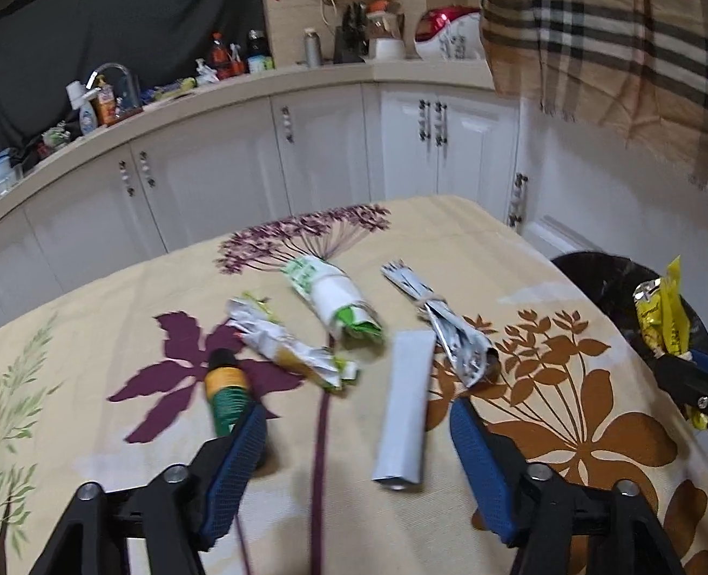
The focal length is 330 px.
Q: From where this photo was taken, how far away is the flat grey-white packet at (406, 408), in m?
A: Approximately 0.140 m.
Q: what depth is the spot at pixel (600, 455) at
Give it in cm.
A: Maybe 11.3 cm.
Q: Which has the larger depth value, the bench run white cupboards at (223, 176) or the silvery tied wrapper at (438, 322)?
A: It would be the bench run white cupboards.
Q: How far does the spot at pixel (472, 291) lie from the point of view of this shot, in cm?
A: Somewhere near 21.9 cm.
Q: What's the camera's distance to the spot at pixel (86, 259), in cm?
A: Maybe 82.8 cm.
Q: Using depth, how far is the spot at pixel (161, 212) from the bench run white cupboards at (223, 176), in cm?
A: Close to 22.5 cm.
